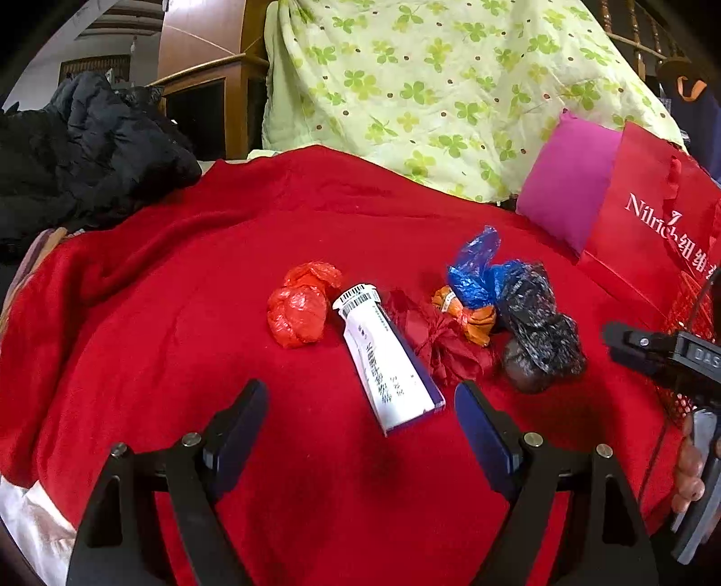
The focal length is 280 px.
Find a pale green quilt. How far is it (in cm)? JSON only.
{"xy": [428, 90], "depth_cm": 72.0}
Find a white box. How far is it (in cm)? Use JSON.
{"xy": [388, 361], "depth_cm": 19.2}
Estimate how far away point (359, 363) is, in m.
0.217
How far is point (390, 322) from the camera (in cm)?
21.9
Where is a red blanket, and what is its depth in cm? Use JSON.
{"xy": [180, 316], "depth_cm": 25.3}
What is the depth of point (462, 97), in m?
0.717
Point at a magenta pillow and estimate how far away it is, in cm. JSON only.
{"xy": [568, 180], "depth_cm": 45.5}
